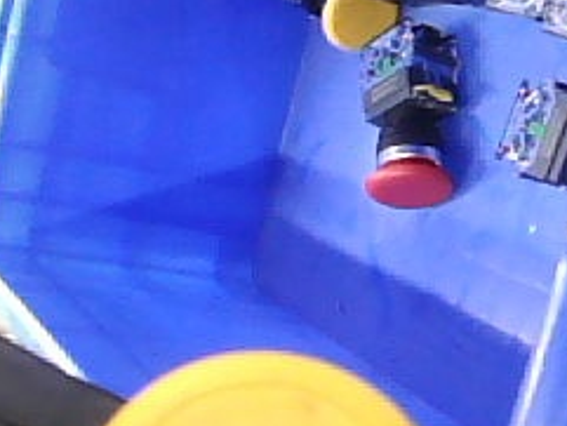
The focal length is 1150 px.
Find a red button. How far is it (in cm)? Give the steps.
Position in the image: (410, 182)
Edges: (365, 183), (452, 183)
Size in the image = 452 - 365 = 87 px
True size ≈ 3.8 cm
Distance from the camera = focal length * true size / size in the image = 1150 * 3.8 / 87 = 50.2 cm
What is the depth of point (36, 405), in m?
0.170
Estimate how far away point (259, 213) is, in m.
0.648
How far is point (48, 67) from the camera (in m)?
0.578
